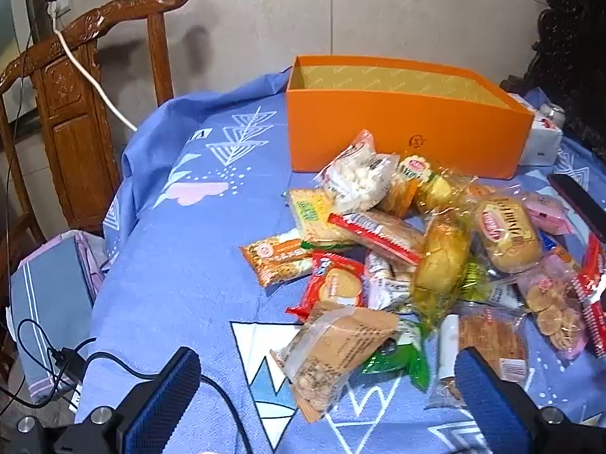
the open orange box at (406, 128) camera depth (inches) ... 13.7
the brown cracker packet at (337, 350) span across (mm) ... 43
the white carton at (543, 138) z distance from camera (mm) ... 395
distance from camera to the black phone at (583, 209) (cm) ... 36.2
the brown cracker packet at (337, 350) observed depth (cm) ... 19.3
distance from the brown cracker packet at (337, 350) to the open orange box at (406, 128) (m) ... 0.285
